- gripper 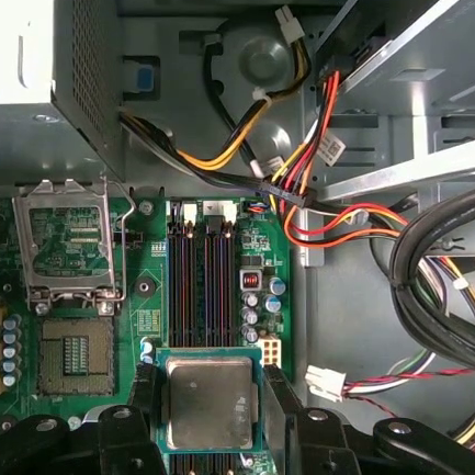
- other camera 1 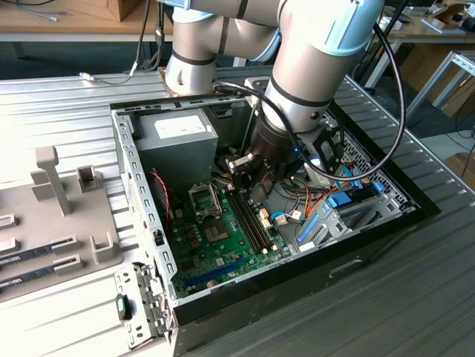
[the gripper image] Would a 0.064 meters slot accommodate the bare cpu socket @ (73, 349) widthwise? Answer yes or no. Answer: Yes
